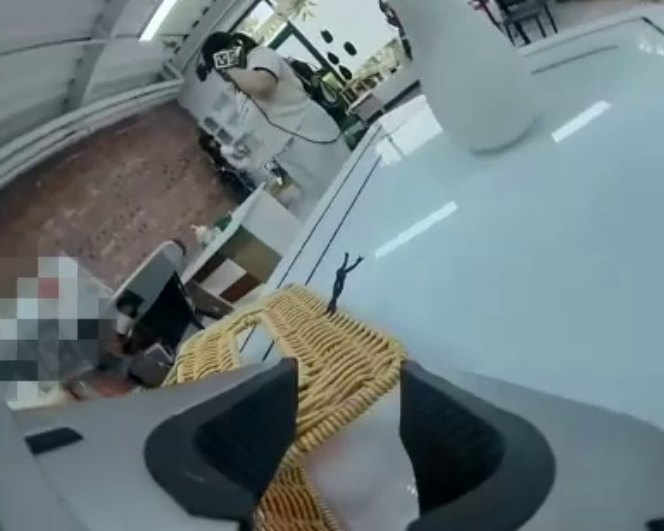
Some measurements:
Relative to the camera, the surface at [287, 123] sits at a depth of 111.4 cm.
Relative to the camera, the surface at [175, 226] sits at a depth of 265.9 cm.
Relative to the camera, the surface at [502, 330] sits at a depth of 13.0 cm.
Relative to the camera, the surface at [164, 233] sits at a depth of 252.6 cm.
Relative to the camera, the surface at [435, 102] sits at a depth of 19.9 cm.
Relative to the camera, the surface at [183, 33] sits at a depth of 260.7 cm.
